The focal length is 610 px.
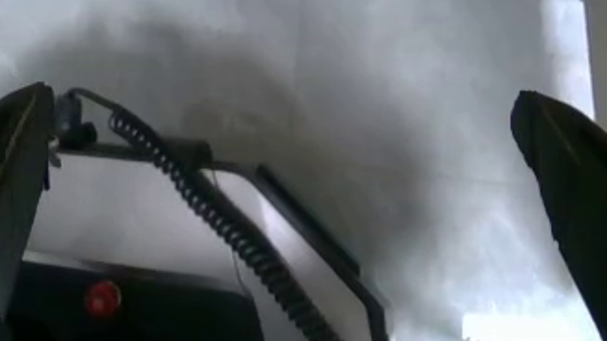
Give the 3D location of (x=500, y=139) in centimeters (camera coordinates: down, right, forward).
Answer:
(-3.4, 20.7, 67.1)

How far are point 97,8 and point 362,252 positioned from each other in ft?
1.421

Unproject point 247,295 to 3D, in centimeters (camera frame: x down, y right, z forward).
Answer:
(10.0, -4.6, 49.7)

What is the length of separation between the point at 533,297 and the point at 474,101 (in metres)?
0.220

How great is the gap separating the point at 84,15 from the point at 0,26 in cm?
12.1

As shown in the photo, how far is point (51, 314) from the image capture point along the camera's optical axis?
1.728ft

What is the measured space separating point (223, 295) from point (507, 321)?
1.167ft

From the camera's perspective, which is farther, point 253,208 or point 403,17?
point 403,17

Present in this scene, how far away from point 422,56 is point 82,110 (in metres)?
0.361

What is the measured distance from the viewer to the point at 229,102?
2.325ft

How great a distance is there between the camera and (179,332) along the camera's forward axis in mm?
511

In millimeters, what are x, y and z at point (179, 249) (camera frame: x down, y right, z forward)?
(64, -103, 499)

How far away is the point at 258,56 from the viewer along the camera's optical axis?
694mm

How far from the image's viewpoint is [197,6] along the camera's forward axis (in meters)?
0.696

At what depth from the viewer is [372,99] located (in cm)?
68.3

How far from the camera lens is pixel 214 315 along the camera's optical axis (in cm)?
50.4

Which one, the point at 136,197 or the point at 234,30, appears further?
the point at 234,30

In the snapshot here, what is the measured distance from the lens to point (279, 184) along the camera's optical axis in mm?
523

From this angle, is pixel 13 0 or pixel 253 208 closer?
pixel 253 208

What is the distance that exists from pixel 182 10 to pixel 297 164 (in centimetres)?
22.6

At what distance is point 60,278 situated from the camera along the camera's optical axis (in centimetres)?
52.0
